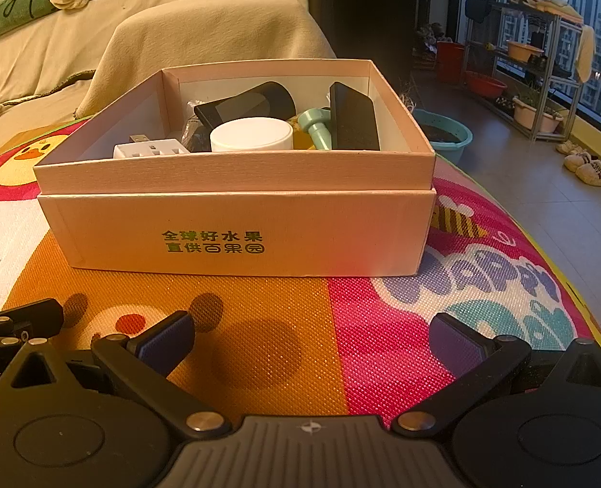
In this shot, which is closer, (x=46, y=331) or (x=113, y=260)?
(x=46, y=331)

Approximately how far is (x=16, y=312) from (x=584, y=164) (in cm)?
201.8

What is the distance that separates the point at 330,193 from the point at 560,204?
1.508 meters

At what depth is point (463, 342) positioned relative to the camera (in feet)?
0.343

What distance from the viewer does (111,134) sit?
0.221m

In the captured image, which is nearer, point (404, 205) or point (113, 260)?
point (404, 205)

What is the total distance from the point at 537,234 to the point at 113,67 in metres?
1.298

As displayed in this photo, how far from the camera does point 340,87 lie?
0.265 meters

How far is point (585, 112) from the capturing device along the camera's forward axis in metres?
1.517

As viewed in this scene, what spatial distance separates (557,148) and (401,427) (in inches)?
84.53

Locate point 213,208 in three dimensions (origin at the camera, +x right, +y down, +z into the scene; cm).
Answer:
(-3.8, -1.5, 15.3)

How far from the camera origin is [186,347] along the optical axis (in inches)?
4.70

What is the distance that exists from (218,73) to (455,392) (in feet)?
1.040

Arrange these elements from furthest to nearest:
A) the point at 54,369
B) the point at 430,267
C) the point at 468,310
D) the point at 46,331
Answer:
the point at 430,267
the point at 468,310
the point at 46,331
the point at 54,369

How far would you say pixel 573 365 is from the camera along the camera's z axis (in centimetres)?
6.3

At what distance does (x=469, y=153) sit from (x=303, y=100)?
1467mm

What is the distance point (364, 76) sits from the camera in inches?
11.25

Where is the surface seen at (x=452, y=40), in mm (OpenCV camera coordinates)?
(1425, -1918, 2764)

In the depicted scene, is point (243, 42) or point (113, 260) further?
point (243, 42)

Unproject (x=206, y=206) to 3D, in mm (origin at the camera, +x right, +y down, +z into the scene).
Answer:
(-41, -16, 152)

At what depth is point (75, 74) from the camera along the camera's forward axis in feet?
2.832

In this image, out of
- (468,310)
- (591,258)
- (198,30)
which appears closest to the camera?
(468,310)

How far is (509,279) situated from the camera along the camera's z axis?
7.11 inches
